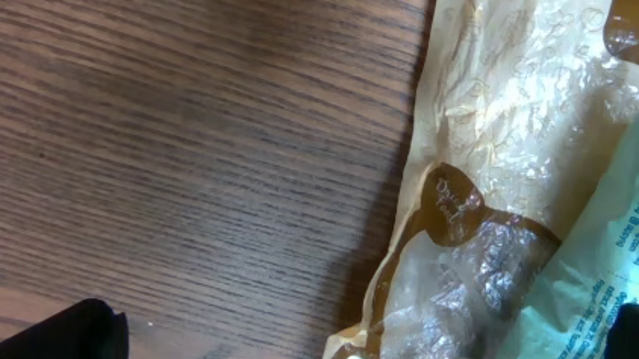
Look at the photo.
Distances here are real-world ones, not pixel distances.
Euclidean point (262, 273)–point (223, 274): 14mm
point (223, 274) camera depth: 181mm
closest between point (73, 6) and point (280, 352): point (73, 6)
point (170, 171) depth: 167mm
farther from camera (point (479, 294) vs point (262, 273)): point (262, 273)
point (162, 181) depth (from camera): 169mm
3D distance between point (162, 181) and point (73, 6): 60mm
